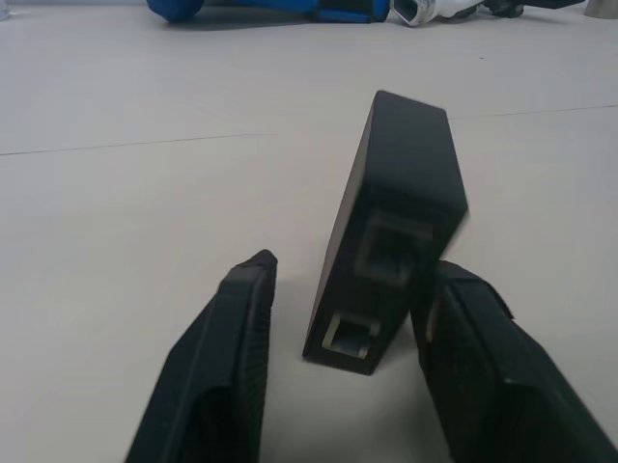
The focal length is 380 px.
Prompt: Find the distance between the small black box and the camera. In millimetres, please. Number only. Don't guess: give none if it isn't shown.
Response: 74

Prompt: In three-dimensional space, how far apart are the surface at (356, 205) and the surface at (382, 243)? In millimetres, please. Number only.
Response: 9

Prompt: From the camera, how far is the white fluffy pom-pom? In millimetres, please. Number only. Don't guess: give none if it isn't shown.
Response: none

